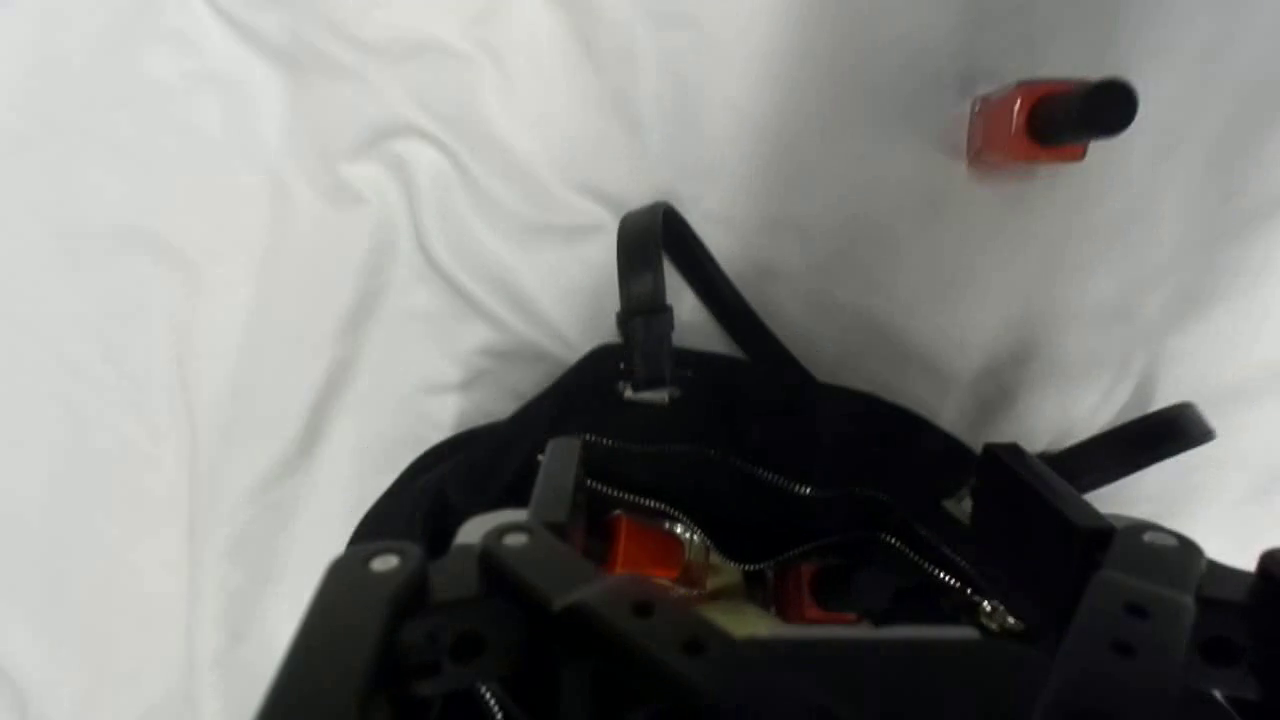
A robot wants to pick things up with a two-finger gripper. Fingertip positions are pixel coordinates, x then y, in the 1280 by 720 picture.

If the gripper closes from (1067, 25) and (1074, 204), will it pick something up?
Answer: Yes

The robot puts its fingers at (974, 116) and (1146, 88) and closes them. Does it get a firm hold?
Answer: Yes

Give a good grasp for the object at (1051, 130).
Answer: [[1049, 51], [1064, 187]]

